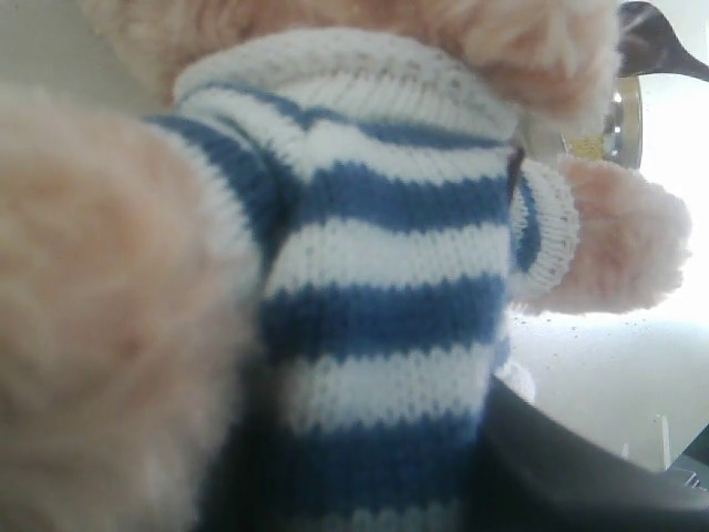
distance camera point (605, 425)
Use mm. Digits only.
456
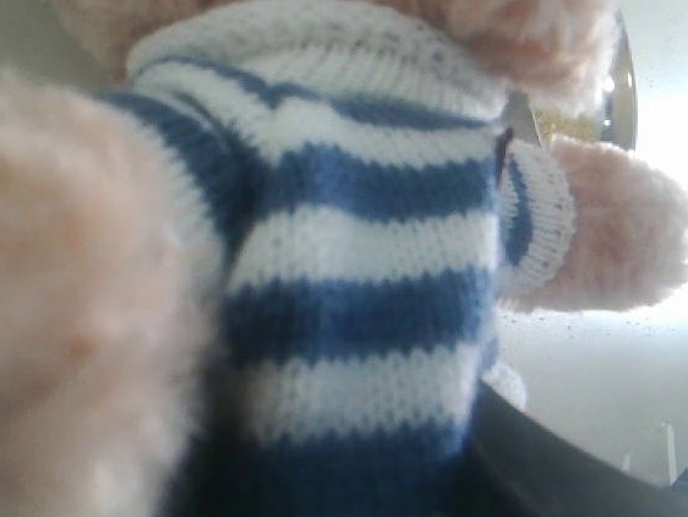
distance camera point (642, 147)
Use mm. Digits only.
571
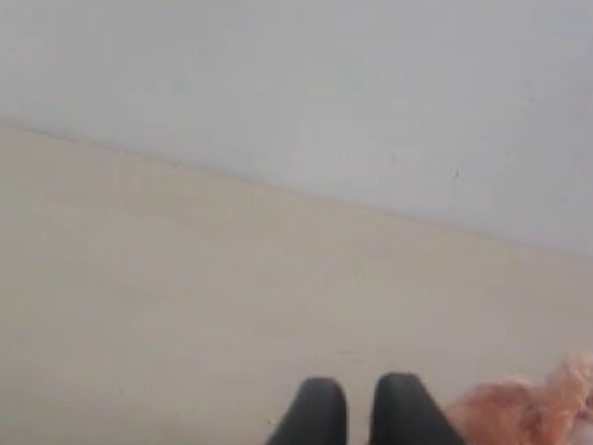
distance camera point (37, 270)
Use mm. Digits only.
522
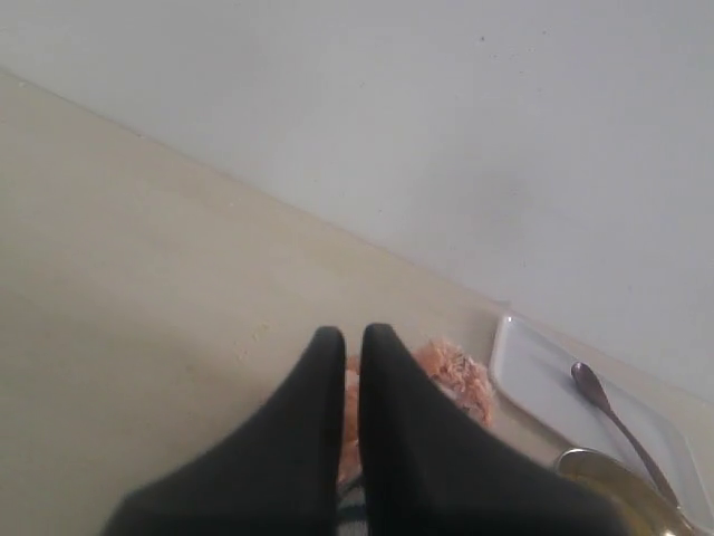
distance camera point (518, 247)
Use mm. Digits only.
735
